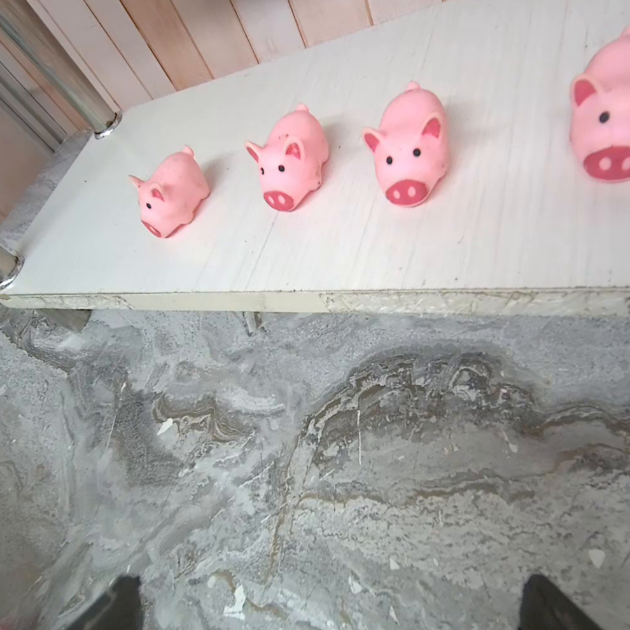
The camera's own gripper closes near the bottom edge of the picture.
the pink pig at x=629, y=90 offset left or right of the jaws = right by 3.7 inches
axial distance tip to the pink pig at x=629, y=90 = 3.8 inches
